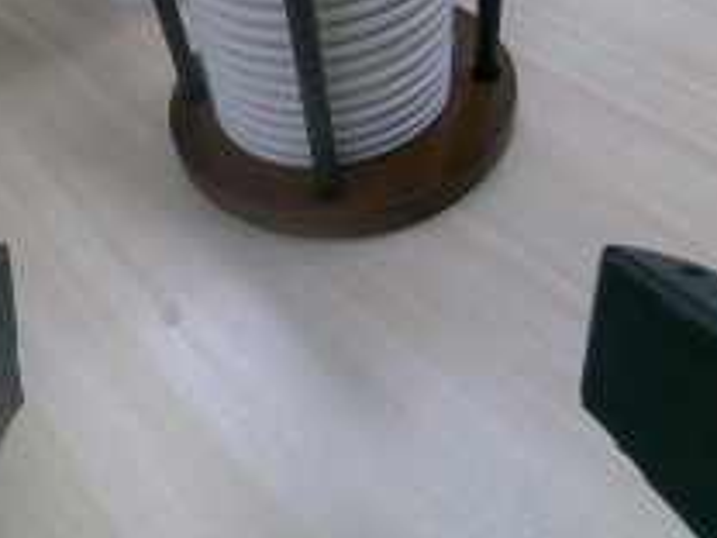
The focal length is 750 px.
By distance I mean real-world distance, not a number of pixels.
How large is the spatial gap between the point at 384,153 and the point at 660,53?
0.323ft

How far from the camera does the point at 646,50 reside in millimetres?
249

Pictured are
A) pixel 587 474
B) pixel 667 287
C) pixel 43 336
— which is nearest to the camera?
pixel 667 287

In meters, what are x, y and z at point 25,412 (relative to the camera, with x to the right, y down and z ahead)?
(-0.087, 0.038, 0.186)

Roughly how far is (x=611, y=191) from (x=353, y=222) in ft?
0.23

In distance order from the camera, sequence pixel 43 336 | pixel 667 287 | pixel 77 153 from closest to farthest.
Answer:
pixel 667 287 < pixel 43 336 < pixel 77 153

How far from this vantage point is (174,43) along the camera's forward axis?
21.8 cm

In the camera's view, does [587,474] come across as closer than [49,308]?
Yes

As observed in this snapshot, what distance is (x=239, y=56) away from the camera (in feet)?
0.61

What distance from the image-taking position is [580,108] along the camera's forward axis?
9.31 inches

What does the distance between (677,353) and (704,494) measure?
1.5 cm

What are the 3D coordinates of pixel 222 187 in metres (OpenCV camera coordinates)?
(-0.039, -0.023, 0.211)

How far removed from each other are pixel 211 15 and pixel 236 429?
0.337ft

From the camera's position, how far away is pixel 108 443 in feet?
0.59

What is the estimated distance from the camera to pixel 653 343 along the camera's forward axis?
91 mm

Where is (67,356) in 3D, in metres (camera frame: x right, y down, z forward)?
(-0.079, 0.024, 0.195)

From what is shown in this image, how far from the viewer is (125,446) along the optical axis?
18.0 centimetres

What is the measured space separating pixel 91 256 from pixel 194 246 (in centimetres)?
3.2

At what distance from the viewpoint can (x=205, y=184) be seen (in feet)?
0.71

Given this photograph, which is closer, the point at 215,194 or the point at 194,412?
the point at 194,412

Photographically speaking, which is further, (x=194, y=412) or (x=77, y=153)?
(x=77, y=153)

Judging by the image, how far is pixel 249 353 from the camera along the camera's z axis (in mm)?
193

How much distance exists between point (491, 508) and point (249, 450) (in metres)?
0.06
